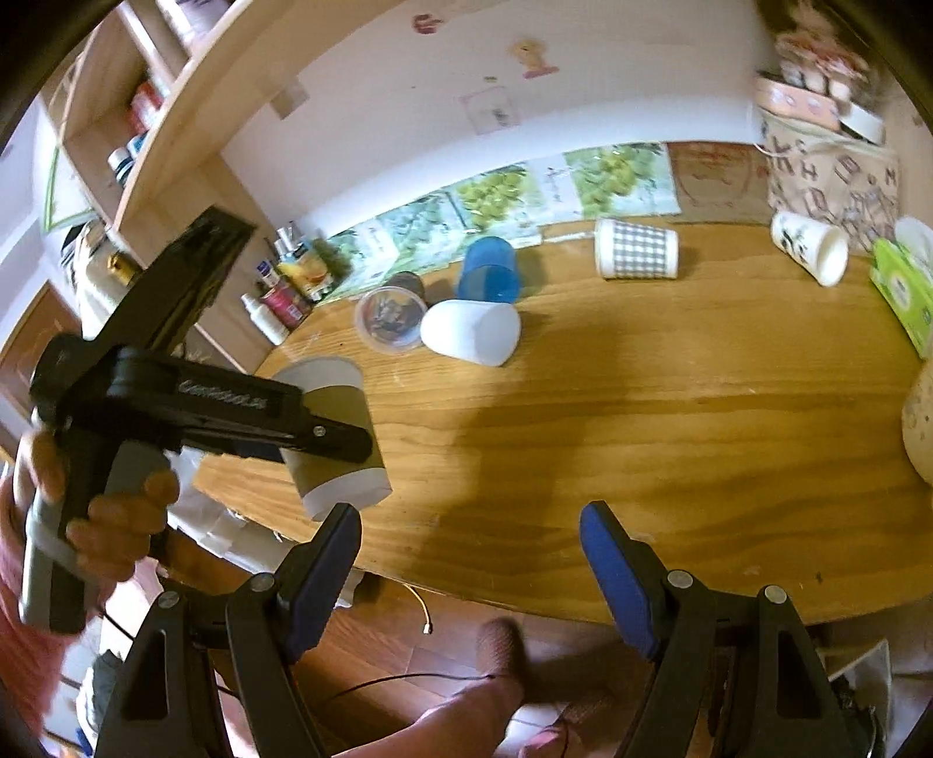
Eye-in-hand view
**Question:** How long does the frosted white cup located at (x=467, y=330) measure from end to end? Give it in cm. Don't use digits.
**Answer:** Ten centimetres.

**Question:** Please work out how wide the frosted white cup located at (x=467, y=330) is. Give it in cm. Don't use digits.
**Answer:** Six centimetres.

**Question:** Judging from the image, how far is the blue cup located at (x=490, y=277) from the brown-sleeved paper cup located at (x=332, y=382)? Give it in cm. Don't use digits.
**Answer:** Twenty-five centimetres.

